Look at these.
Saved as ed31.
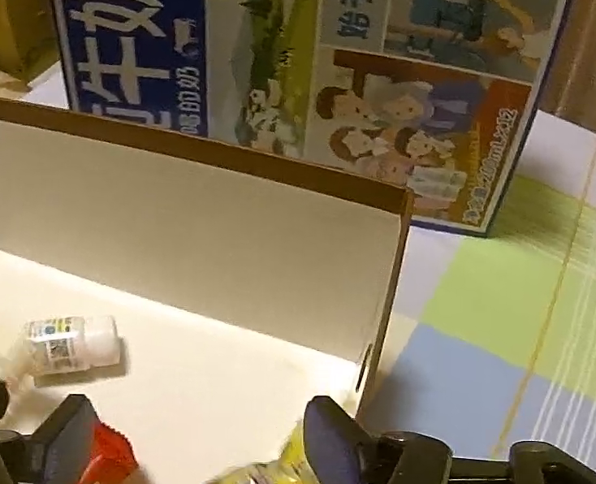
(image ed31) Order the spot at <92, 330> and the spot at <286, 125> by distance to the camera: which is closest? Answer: The nearer one is the spot at <92, 330>.
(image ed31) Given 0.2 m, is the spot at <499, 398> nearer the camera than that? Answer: No
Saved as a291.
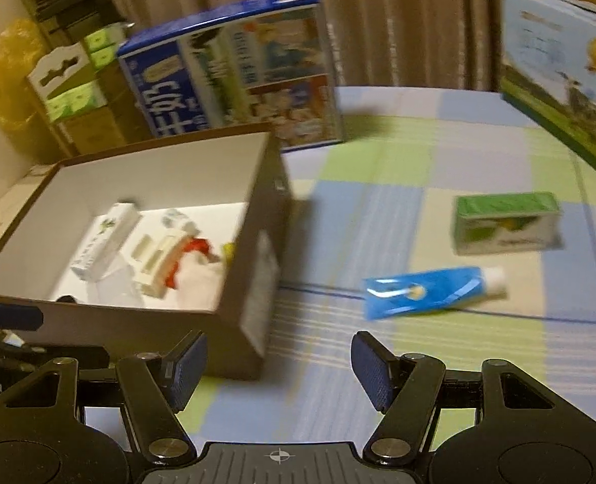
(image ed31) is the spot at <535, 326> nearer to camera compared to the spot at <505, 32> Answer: No
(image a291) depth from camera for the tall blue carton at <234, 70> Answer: It's 0.46 m away.
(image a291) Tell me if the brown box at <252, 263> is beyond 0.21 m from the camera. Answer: Yes
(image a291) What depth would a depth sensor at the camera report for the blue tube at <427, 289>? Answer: 0.35 m, roughly.
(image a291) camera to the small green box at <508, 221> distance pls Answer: The camera is 0.33 m from the small green box at <508, 221>.
